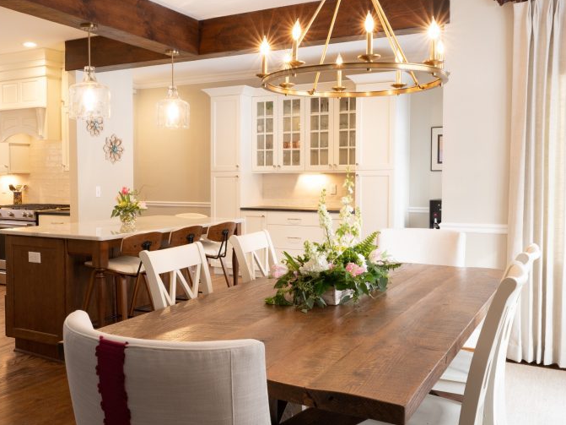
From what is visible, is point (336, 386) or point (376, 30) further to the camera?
point (376, 30)

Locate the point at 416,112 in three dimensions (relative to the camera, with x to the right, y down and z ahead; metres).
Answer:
(1.53, -1.16, 6.88)

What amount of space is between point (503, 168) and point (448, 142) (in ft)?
1.33

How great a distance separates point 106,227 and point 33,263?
0.59m

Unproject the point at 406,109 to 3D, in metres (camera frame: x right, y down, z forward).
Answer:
(1.42, -1.19, 6.83)

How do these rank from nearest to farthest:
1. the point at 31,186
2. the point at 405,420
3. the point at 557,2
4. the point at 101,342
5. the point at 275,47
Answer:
the point at 101,342, the point at 405,420, the point at 557,2, the point at 275,47, the point at 31,186

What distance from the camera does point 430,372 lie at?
1.47m

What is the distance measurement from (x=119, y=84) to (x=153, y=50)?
4.99 ft

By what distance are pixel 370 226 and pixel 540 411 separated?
3452mm

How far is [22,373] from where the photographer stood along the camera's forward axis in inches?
139

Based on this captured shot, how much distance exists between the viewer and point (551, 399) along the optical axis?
3379 millimetres

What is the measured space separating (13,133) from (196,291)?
465 centimetres

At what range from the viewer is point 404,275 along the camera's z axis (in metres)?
2.89

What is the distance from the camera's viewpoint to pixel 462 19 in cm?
409

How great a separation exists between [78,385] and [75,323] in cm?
12

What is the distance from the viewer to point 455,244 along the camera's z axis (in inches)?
138

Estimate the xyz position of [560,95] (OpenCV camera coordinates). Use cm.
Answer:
(175, -75, 384)

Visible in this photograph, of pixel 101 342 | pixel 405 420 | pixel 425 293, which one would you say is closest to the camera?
pixel 101 342

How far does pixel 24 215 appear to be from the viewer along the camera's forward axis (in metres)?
6.08

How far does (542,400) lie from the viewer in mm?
3363

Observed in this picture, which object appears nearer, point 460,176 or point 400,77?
point 400,77

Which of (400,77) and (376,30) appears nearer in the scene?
(400,77)

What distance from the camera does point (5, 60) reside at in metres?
6.11
